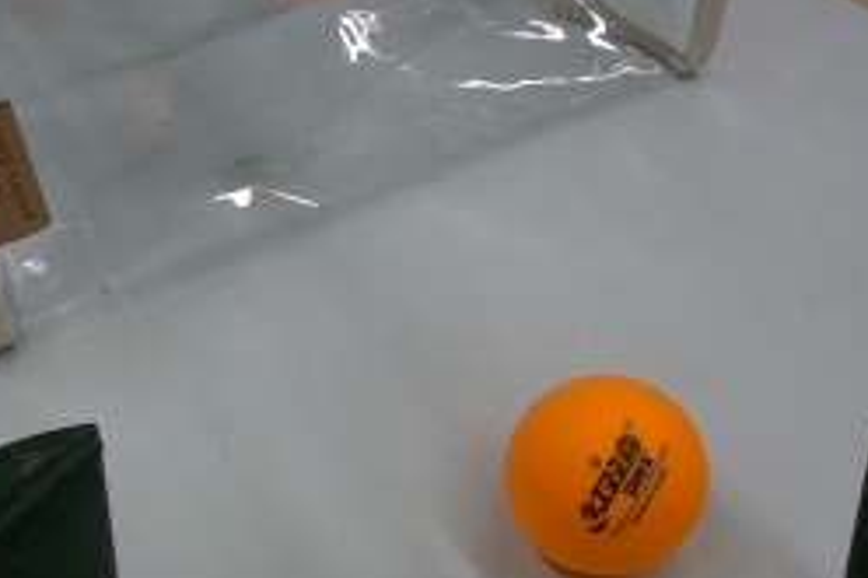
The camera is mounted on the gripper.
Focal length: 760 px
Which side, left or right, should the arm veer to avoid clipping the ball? left
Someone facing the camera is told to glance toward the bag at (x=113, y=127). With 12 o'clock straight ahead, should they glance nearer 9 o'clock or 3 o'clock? 3 o'clock
